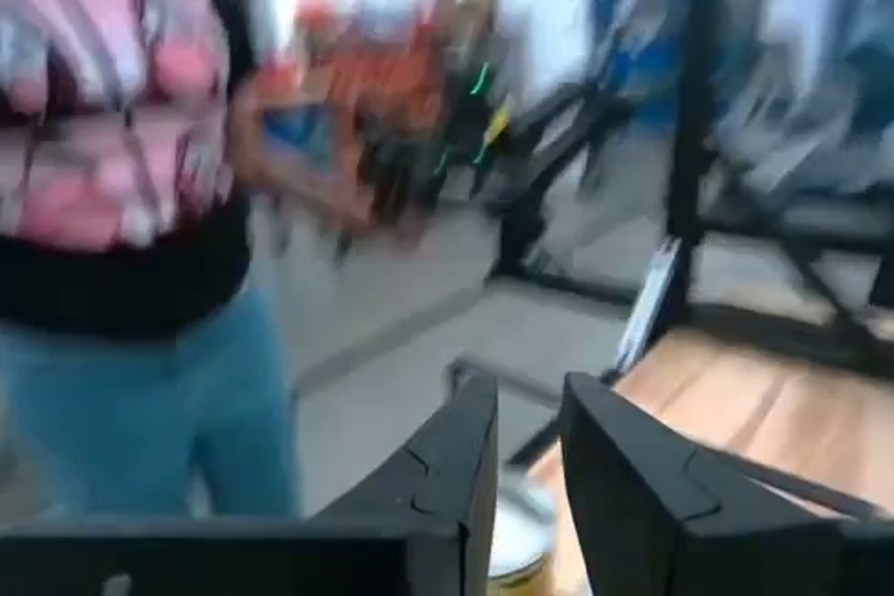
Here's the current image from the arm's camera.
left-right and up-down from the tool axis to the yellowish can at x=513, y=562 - right: 4 millimetres, down: 134 millimetres
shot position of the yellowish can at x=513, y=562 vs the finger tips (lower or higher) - lower
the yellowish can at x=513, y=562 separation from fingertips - 166 millimetres
